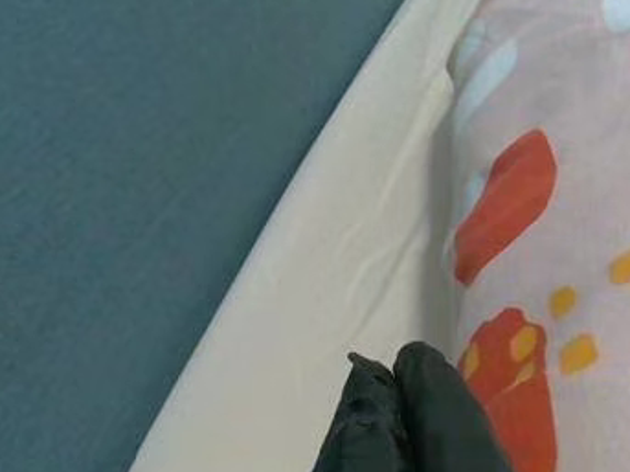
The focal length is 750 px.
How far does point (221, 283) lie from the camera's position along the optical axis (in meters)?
0.485

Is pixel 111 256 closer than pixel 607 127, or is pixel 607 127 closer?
pixel 607 127

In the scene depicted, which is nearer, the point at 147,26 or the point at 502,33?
the point at 502,33

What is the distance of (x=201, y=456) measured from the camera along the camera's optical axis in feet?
1.290

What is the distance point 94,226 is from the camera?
1.324 ft

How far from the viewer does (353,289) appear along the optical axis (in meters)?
0.457

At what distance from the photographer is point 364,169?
0.563 m

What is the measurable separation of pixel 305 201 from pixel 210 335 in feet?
0.414

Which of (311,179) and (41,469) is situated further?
(311,179)

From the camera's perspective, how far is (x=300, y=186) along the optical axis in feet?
1.775

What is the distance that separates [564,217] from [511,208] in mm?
30

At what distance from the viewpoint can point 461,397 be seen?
8.7cm

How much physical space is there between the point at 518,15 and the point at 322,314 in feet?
0.643

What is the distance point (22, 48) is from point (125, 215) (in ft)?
0.328

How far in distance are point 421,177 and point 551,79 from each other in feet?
0.840

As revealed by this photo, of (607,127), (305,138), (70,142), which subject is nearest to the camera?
(607,127)

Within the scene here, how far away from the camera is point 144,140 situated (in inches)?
17.14

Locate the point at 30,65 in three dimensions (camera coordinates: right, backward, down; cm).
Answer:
(-13.8, -37.5, -8.2)

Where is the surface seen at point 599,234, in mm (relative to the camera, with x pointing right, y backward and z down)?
(70, -187, 0)

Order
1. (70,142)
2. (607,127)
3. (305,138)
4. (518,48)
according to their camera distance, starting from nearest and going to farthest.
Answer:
(607,127)
(518,48)
(70,142)
(305,138)

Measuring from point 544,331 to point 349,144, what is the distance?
402 millimetres

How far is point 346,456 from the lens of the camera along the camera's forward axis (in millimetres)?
73

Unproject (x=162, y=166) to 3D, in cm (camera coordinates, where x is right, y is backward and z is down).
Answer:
(-8.9, -44.8, -4.0)
